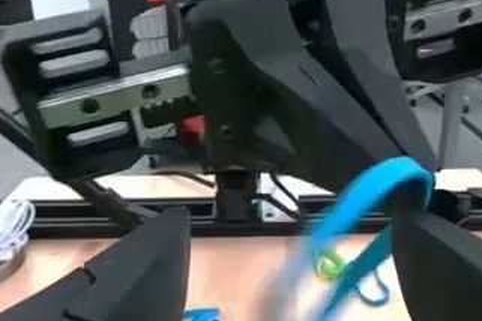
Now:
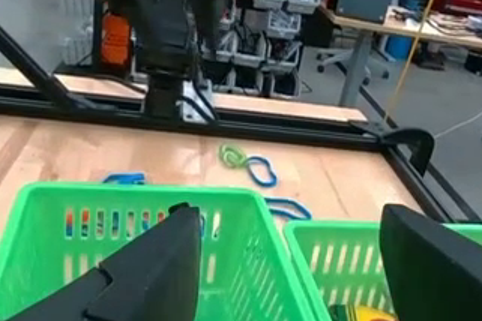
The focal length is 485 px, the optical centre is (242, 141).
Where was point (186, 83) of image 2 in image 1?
[263, 175]
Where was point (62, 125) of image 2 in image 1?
hidden
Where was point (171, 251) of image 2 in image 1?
on the gripper
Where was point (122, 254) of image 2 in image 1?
on the gripper
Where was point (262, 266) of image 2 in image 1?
out of view
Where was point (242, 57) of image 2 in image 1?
hidden
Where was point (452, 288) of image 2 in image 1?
on the gripper
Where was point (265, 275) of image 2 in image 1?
out of view
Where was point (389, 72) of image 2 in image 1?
out of view
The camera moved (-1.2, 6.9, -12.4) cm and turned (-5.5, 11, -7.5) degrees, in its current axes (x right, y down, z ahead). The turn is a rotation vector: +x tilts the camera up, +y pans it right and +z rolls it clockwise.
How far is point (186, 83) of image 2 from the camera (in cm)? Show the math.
In image 1: (263, 175)
Lens distortion: small
Without the rotation = (263, 175) rotated by (5.5, -11, 7.5) degrees = (168, 125)
Shift in y = 125 - 83 = 42 px
Pixels from centre = 125 - 141 = -16 px
Depth = (focal length · move down - pixels from centre · move ahead) / shift = (485 · 6.9 - (-16) · (-12.4)) / 42 = (3346.5 - 198.4) / 42 = 3148.1 / 42 = 75.0 cm
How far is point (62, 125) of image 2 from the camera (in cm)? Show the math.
In image 1: hidden, so can't triangulate
Depth by eye ≈ 70.9 cm
